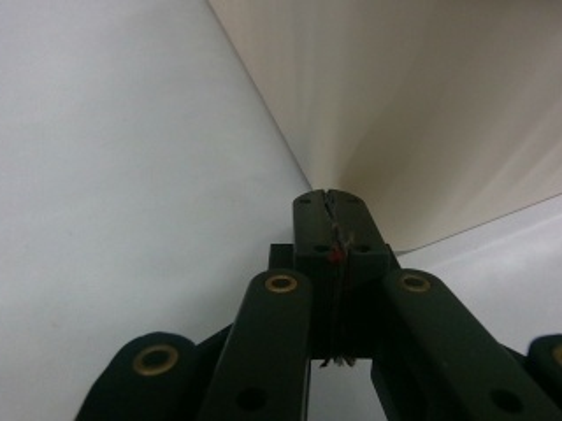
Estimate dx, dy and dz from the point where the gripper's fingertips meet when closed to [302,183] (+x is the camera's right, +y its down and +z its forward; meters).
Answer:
(-0.004, -0.018, 0.028)

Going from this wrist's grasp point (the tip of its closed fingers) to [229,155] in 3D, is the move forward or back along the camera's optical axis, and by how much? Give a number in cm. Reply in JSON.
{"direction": "forward", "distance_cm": 4.2}

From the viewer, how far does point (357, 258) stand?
76mm

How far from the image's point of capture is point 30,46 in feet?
0.652

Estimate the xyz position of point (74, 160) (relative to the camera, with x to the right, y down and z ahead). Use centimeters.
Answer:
(-8.4, -2.0, 15.6)

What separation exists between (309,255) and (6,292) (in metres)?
0.109

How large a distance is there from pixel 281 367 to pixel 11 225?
0.133m

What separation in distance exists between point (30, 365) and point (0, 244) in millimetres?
48

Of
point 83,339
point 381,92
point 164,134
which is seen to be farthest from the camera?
point 164,134

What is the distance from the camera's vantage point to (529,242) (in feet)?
0.411

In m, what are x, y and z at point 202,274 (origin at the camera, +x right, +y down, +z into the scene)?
(-0.026, 0.021, 0.126)

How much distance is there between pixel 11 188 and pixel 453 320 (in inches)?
6.36

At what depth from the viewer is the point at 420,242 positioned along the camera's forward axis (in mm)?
113

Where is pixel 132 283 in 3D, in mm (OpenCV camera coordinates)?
(-48, 24, 125)

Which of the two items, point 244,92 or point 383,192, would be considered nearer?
point 383,192

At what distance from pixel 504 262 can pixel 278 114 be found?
9.4 cm

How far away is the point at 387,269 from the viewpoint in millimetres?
77

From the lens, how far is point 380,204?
0.318 ft

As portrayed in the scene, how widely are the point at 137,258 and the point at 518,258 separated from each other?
0.415ft

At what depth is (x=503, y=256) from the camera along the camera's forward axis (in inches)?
4.86

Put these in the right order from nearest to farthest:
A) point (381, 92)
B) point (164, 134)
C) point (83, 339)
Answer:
point (381, 92) < point (83, 339) < point (164, 134)

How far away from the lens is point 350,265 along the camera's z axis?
2.99 inches

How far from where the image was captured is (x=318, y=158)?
0.342 ft

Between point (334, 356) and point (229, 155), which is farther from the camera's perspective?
point (229, 155)

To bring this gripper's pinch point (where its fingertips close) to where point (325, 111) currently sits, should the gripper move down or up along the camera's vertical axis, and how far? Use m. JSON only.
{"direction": "up", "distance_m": 0.031}

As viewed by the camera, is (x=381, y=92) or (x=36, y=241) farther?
(x=36, y=241)

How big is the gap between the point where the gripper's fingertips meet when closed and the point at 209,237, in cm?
4.3
